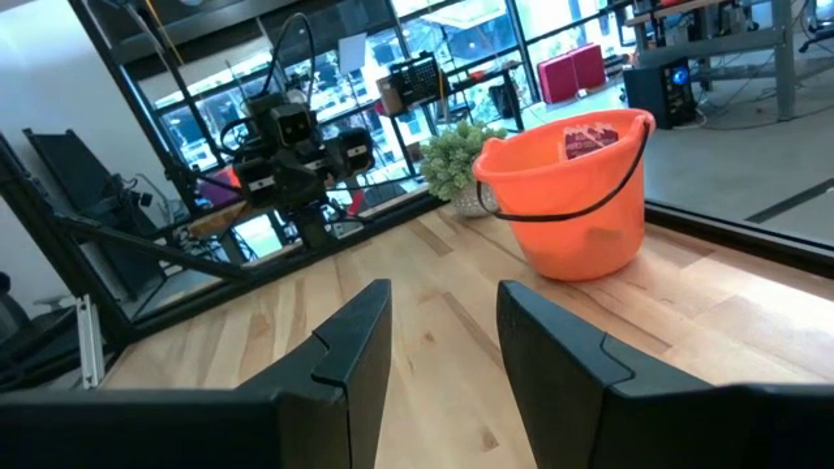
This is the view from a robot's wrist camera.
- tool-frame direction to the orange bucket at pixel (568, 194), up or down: Down.
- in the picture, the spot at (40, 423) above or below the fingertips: Below.
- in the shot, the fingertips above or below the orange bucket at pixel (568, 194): Below.
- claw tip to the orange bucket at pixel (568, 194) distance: 26.8 cm.
